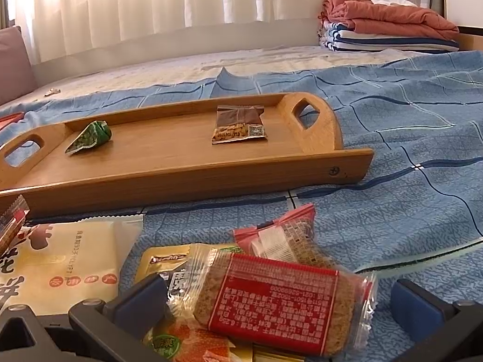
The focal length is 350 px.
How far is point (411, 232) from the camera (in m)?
0.18
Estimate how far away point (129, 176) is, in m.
0.23
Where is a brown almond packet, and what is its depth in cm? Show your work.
Location: (238, 123)
Edges: (216, 124), (261, 121)
Size in the image = √((261 - 216)² + (124 - 121)²) = 45 px
Real size ≈ 4.7 cm
Depth = focal length · real size / size in the image = 350 · 4.7 / 45 = 36.6 cm
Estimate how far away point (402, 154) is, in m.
0.28
